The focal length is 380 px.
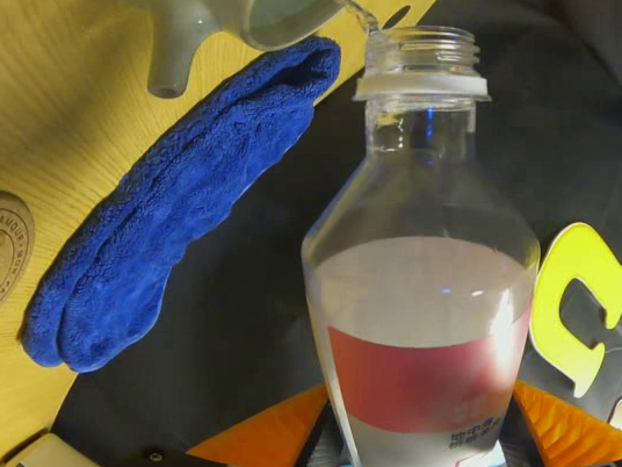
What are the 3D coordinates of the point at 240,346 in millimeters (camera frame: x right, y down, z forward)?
(-93, 155, 434)

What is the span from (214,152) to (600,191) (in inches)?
26.56

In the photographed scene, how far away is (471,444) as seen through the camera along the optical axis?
0.08 m

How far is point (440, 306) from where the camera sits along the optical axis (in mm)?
65

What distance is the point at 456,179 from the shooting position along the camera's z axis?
0.241 ft

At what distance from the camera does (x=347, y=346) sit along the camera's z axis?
7.8 centimetres

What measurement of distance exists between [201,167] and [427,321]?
205 millimetres

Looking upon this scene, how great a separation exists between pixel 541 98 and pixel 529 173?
160 millimetres

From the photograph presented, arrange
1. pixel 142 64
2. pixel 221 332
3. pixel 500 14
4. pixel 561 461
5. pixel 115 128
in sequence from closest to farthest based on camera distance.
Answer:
pixel 561 461 → pixel 142 64 → pixel 115 128 → pixel 221 332 → pixel 500 14

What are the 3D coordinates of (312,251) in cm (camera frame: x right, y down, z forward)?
(0.0, 0.5, 8.3)

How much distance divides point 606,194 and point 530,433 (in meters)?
0.69

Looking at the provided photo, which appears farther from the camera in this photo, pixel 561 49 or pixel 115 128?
pixel 561 49

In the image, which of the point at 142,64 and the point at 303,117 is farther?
the point at 303,117

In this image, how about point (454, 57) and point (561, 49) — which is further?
point (561, 49)

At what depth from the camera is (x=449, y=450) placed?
80 millimetres

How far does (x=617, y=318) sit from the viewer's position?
558 millimetres

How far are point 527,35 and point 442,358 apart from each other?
691mm

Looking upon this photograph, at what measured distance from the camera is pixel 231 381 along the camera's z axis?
0.42m

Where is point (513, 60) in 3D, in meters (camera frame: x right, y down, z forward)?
(0.331, -0.346, 0.507)

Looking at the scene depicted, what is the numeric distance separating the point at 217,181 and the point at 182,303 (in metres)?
0.23

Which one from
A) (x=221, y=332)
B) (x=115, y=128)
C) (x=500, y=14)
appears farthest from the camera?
(x=500, y=14)

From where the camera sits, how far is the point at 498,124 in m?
0.54

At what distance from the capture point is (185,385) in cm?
41.2
